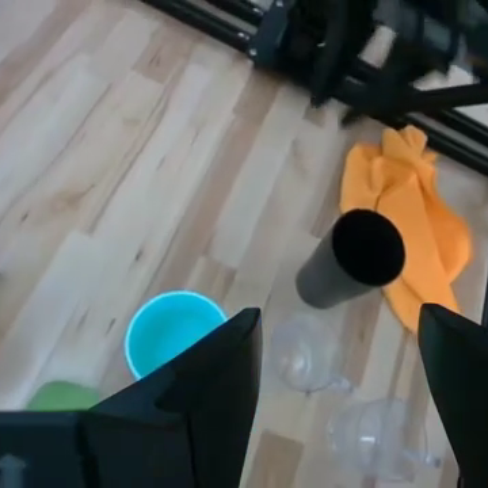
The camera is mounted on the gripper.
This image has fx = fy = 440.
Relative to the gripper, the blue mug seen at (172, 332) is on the left.
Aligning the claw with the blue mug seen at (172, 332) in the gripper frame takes 13 centimeters left and 17 centimeters down.
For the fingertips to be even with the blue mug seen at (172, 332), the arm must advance 27 centimeters.
